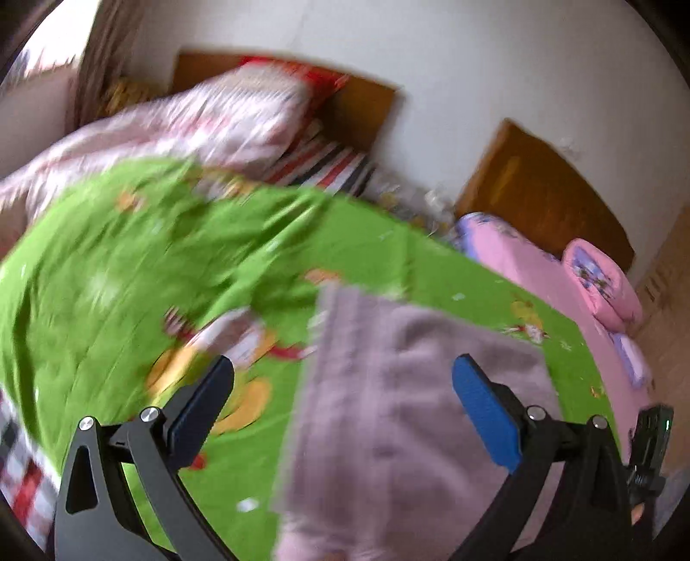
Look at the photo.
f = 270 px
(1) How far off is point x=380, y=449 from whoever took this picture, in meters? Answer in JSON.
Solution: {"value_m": 0.136}
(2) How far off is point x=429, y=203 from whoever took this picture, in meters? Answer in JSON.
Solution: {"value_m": 1.299}
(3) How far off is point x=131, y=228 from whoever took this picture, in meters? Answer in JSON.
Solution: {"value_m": 0.232}
